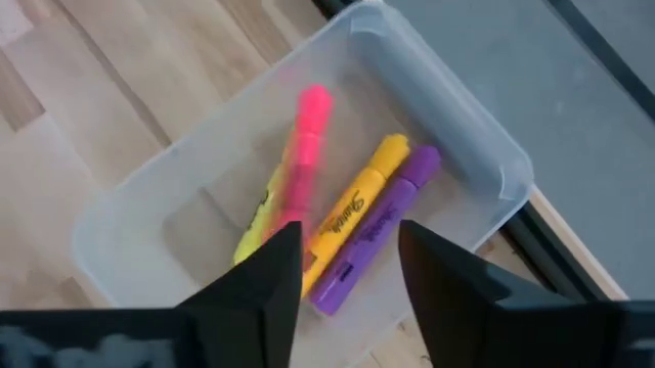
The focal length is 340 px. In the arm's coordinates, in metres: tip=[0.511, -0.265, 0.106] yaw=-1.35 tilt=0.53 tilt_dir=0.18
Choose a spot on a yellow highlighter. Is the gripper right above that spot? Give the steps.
Yellow highlighter: pixel (352, 204)
Going straight down, the gripper lands at: (340, 241)
Offset right in the image ≈ 0.007 m
Offset up in the image ≈ 0.022 m
Image right, in the arm's axes = (cos(yaw), sin(yaw)) = (cos(-1.35), sin(-1.35)) = (0.219, -0.976)
Image up, in the arm's axes = (-sin(yaw), cos(yaw)) = (0.976, 0.219)
Move = offset right · image right + offset up · image up = 0.007 · (0.219, -0.976) + 0.022 · (0.976, 0.219) = (0.023, -0.002) m
Goal = tip + move = (0.511, -0.265) + (0.023, -0.002) = (0.534, -0.267) m
Length of the move = √(0.023² + (-0.002)²) = 0.023 m
Lined up (within 0.02 m)? 0.023 ≥ 0.02, so no
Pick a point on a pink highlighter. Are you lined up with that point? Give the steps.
Pink highlighter: pixel (298, 168)
Going straight down, the gripper lands at: (340, 241)
Offset right in the image ≈ -0.025 m
Offset up in the image ≈ 0.044 m
Image right, in the arm's axes = (cos(yaw), sin(yaw)) = (cos(-1.35), sin(-1.35)) = (0.219, -0.976)
Image up, in the arm's axes = (-sin(yaw), cos(yaw)) = (0.976, 0.219)
Move = offset right · image right + offset up · image up = -0.025 · (0.219, -0.976) + 0.044 · (0.976, 0.219) = (0.037, 0.034) m
Goal = tip + move = (0.511, -0.265) + (0.037, 0.034) = (0.548, -0.231) m
Length of the move = √(0.037² + 0.034²) = 0.050 m
Lined up (within 0.02 m)? 0.050 ≥ 0.02, so no
